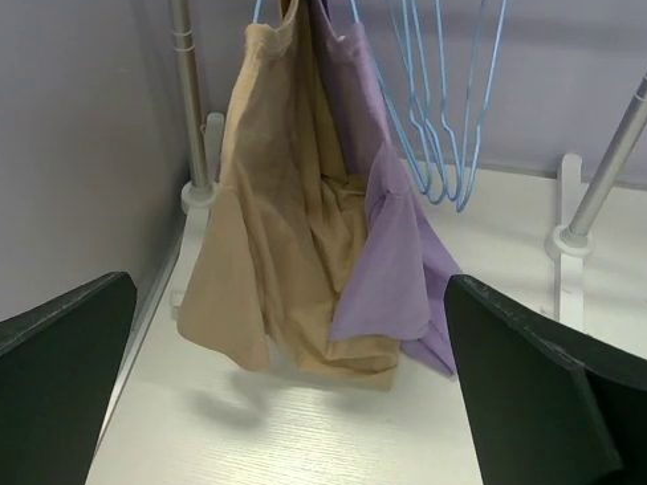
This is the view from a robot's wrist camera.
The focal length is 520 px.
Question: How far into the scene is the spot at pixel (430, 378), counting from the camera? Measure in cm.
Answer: 59.9 centimeters

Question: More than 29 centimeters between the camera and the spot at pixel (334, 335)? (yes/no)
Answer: yes

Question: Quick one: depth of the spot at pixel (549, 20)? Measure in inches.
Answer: 26.6 inches

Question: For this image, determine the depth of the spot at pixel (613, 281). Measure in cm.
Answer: 69.7 centimeters

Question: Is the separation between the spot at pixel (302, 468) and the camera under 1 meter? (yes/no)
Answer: yes

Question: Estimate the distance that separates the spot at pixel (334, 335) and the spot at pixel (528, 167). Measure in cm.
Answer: 51.8 centimeters

